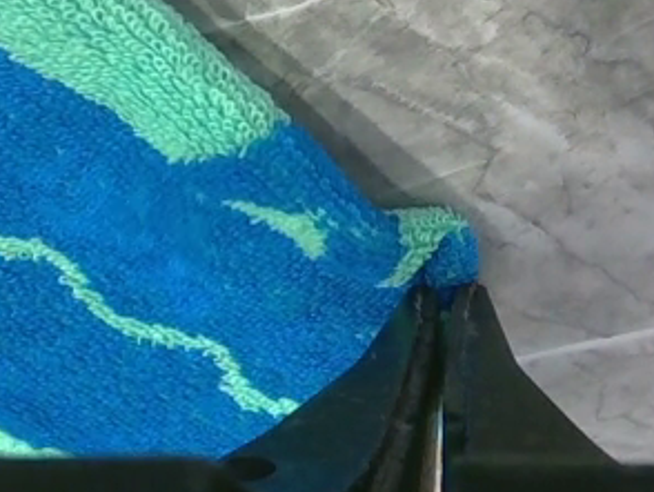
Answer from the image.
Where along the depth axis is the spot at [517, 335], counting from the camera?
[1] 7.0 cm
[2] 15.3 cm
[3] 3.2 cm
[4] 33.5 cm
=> 2
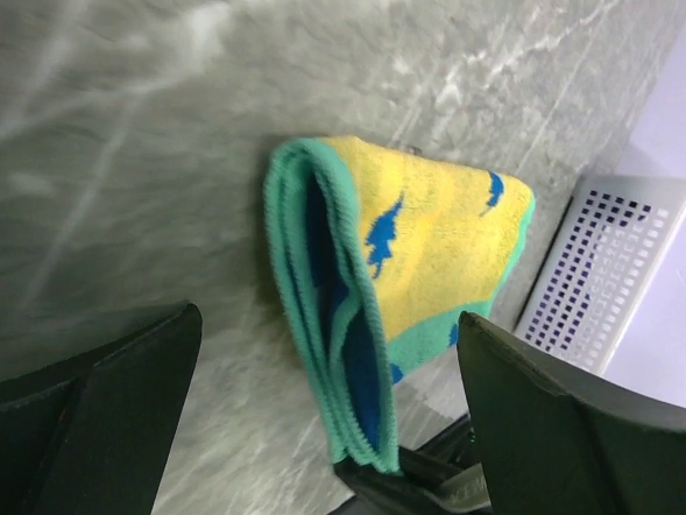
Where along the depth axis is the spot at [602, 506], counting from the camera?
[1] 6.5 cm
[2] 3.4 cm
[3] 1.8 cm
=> 1
